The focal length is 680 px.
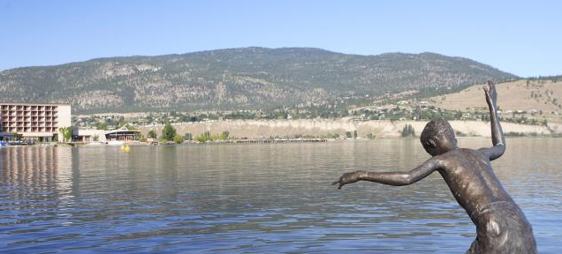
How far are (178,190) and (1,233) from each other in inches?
737

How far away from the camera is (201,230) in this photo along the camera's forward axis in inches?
925

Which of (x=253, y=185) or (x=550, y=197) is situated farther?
(x=253, y=185)

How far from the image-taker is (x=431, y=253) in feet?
62.2

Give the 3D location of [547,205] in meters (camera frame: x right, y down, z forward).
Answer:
(11.82, 3.56, 31.70)

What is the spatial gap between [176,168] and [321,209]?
40.5 m

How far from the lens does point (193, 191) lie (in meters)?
39.7

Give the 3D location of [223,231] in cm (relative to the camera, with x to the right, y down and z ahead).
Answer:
(-198, 359, 2326)

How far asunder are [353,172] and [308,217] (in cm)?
1820

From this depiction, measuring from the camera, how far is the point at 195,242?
20.9 m

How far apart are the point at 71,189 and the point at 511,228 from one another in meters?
36.8

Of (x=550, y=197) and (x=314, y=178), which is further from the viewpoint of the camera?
(x=314, y=178)

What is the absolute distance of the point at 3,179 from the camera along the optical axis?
5070cm

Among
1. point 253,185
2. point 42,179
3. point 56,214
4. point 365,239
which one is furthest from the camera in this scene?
point 42,179

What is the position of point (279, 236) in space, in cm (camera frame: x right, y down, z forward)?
(-5, 355, 2200)

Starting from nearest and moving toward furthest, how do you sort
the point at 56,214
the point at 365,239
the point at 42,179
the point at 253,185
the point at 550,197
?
the point at 365,239 → the point at 56,214 → the point at 550,197 → the point at 253,185 → the point at 42,179

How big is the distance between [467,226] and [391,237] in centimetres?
404

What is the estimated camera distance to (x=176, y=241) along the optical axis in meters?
21.1

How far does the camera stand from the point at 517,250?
9608mm

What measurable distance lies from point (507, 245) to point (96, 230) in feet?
55.7

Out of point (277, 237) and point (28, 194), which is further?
point (28, 194)

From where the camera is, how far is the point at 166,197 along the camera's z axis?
35.9 metres

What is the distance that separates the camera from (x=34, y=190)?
1613 inches
